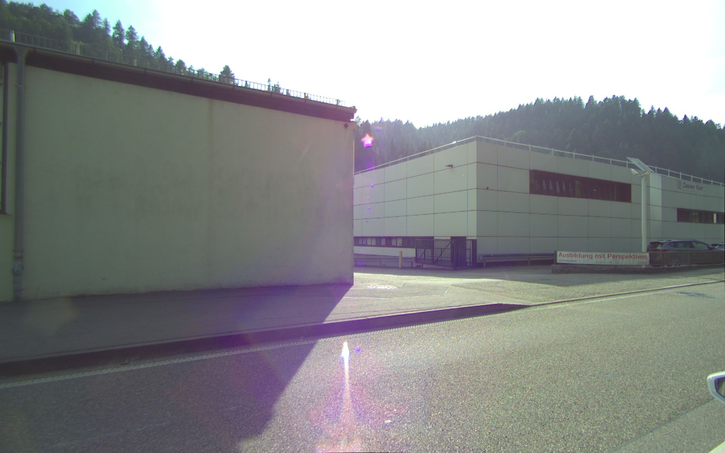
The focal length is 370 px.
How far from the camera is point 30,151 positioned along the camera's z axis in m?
6.32

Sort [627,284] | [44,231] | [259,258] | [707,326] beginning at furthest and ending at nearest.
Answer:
[627,284], [259,258], [44,231], [707,326]

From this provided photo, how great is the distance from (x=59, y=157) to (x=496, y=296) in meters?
8.59

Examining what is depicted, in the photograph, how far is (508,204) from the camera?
2290cm

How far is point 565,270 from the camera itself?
1451 centimetres

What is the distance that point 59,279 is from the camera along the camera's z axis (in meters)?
6.54

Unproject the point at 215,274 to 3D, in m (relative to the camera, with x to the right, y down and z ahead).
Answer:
(-3.17, 0.92, 7.86)

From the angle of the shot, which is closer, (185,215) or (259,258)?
(185,215)

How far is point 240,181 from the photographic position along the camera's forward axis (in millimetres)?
8109

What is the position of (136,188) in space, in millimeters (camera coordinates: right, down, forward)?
(-4377, -755, 7131)

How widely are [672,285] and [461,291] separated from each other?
22.7 ft

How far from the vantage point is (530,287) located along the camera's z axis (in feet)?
31.1

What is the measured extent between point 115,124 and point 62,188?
1433mm

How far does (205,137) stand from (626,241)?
32.6 meters

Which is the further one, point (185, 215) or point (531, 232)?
point (531, 232)

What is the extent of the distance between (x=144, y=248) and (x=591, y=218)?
93.8ft

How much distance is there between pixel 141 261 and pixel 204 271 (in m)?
1.15

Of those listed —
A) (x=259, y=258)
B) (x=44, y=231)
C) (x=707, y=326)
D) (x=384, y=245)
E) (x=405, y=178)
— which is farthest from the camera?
(x=384, y=245)

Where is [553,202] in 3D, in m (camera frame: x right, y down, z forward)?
(12.74, -1.72, 25.22)

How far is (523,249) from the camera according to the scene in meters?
23.6

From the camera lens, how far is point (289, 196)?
868 cm

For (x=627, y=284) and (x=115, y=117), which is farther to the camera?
(x=627, y=284)

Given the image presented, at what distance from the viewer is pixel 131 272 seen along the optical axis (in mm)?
7047
